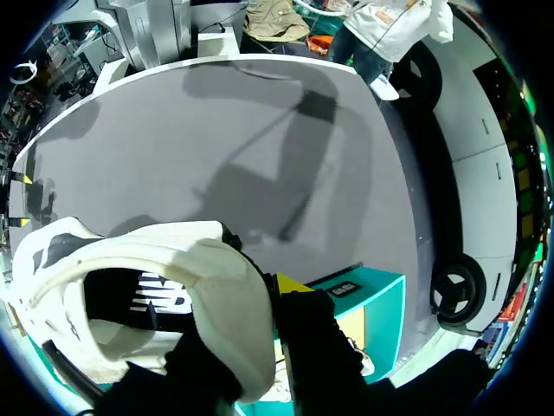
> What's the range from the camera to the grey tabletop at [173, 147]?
roughly 332 mm
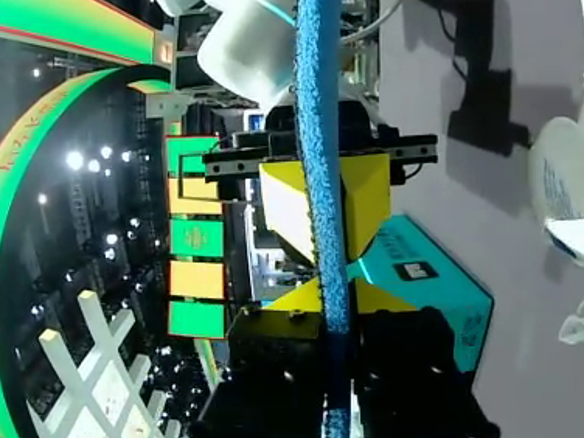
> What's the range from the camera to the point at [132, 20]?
roughly 4882 mm
